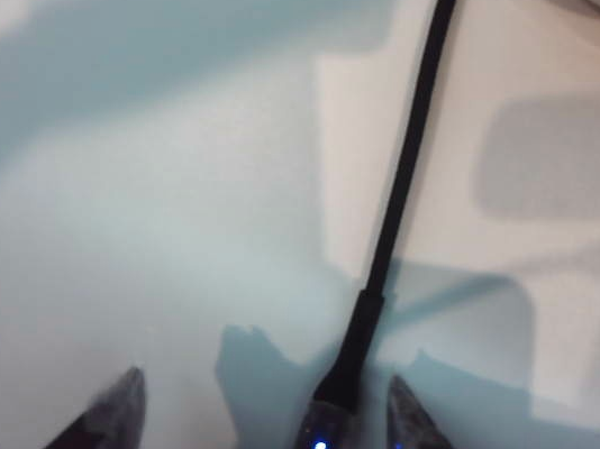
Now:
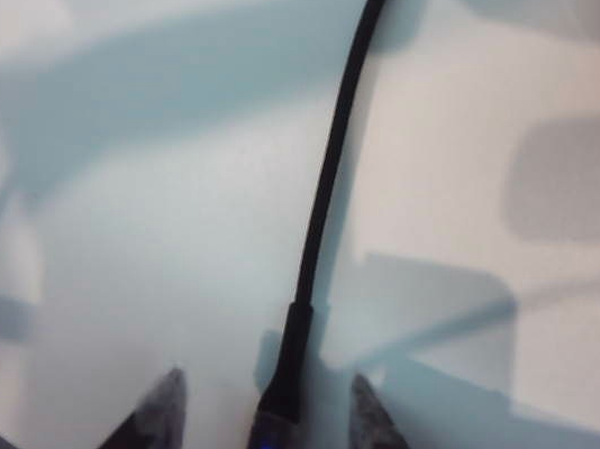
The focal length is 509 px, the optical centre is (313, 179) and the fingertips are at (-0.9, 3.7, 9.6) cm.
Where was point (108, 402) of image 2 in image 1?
[60, 398]
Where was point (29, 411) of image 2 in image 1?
out of view
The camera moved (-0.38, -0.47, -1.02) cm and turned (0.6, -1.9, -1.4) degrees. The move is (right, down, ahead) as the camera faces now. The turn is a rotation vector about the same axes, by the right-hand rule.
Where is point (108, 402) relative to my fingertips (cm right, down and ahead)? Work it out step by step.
In image 1: (60, 398)
Lens distortion: small
Without the rotation = (60, 398) rotated by (-0.6, 1.9, 1.4) degrees = (74, 395)
Parallax in x = 74 - 108 = -34 px
Pixels from centre = 74 - 313 = -239 px
Depth = (focal length * move right - pixels from centre * move ahead) / parallax = (509 * (-0.38) - (-239) * (-1.02)) / (-34) = (-193.42 - 243.78) / (-34) = -437.2 / (-34) = 12.9 cm
Right of the camera = (x - centre x) * depth / focal length = (108 - 313) * 12.9 / 509 = -5.2 cm
Down from the camera = (y - centre y) * depth / focal length = (402 - 179) * 12.9 / 509 = 5.7 cm
Offset = (right, down, depth) - fingertips = (-5.2, 5.7, 12.9) - (-0.9, 3.7, 9.6) = (-4.3, 2.0, 3.3) cm
Between the fingers? no
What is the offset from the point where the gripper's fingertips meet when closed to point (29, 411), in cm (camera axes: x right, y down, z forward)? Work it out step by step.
In image 1: out of view, so can't triangulate
Depth by eye: about 14.1 cm
Right of the camera = (x - centre x) * depth / focal length = (29 - 313) * 14.1 / 509 = -7.9 cm
Down from the camera = (y - centre y) * depth / focal length = (411 - 179) * 14.1 / 509 = 6.4 cm
Offset = (right, down, depth) - fingertips = (-7.9, 6.4, 14.1) - (-0.9, 3.7, 9.6) = (-7.0, 2.7, 4.5) cm
Between the fingers? no
